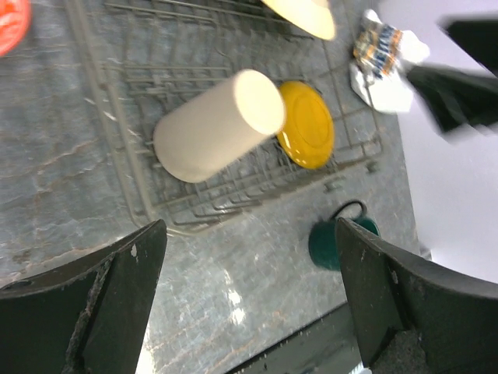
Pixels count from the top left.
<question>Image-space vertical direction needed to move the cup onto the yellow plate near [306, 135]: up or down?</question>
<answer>up</answer>
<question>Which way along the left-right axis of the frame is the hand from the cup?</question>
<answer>left</answer>
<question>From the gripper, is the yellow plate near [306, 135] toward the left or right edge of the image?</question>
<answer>right</answer>
